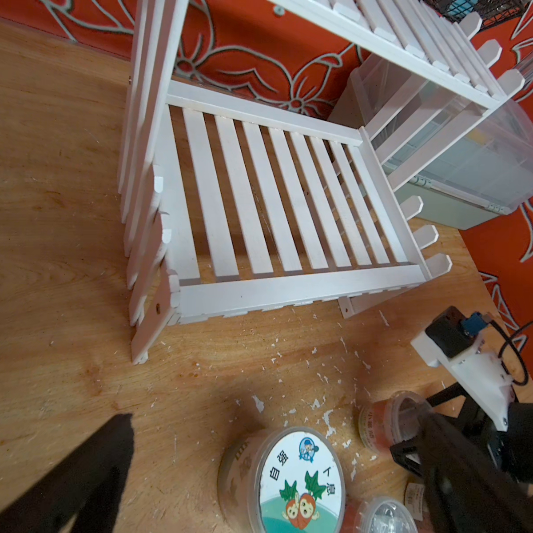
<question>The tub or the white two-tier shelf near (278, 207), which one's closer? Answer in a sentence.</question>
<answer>Comparing the white two-tier shelf and the tub, the smaller distance from the camera belongs to the white two-tier shelf.</answer>
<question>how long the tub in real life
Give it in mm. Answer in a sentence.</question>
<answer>End to end, the tub spans about 80 millimetres.</answer>
